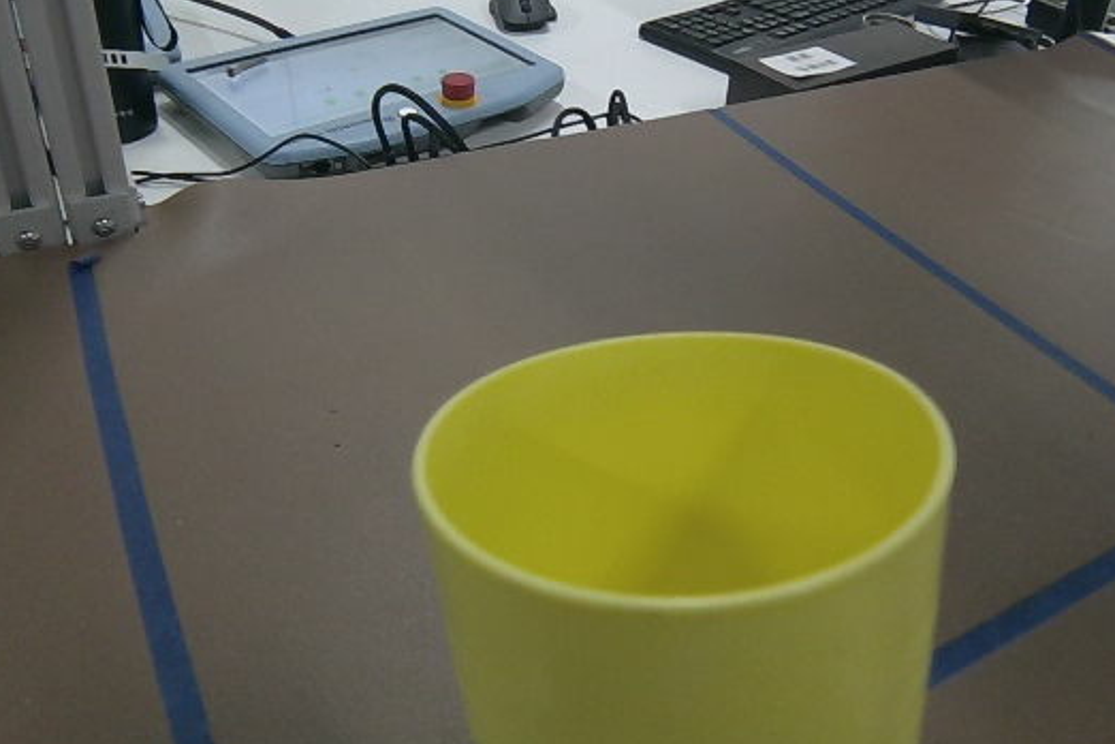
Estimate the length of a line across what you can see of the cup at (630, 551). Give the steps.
Real size ≈ 6.3 cm
Opposite edges: (432, 551), (940, 551)
Size in pixels = 940 - 432 = 508 px
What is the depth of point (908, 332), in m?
0.488
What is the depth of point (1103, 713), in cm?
31.9
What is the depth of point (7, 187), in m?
0.450
